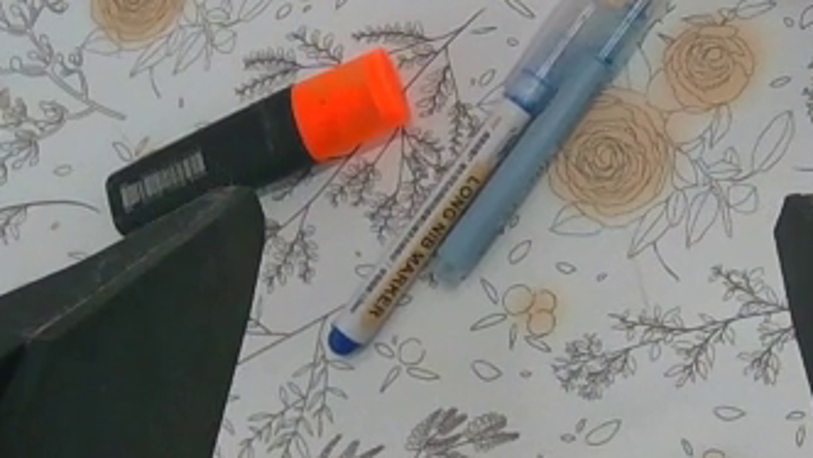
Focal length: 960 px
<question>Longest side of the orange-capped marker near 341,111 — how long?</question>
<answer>106 mm</answer>
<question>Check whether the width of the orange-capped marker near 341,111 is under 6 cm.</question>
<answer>yes</answer>
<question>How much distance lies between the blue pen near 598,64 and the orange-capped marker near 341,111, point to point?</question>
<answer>81 mm</answer>
